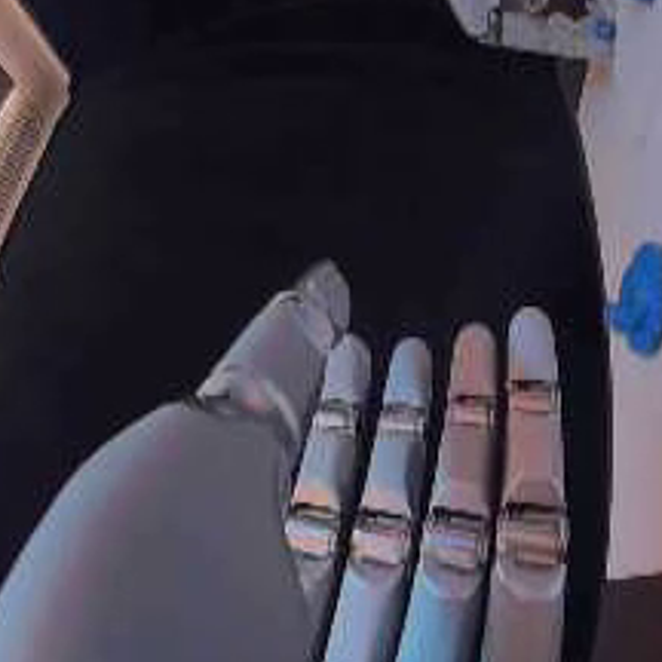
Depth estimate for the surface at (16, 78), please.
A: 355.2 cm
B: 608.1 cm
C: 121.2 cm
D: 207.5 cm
C
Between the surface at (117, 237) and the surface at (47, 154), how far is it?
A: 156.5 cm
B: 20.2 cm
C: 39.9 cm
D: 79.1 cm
D
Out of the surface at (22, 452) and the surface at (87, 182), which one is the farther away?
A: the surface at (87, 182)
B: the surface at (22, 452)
A
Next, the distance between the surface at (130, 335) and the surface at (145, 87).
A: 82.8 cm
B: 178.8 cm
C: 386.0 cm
A
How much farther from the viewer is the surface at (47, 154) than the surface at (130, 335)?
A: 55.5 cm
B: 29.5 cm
A
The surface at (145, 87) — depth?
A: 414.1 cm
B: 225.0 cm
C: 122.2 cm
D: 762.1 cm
C
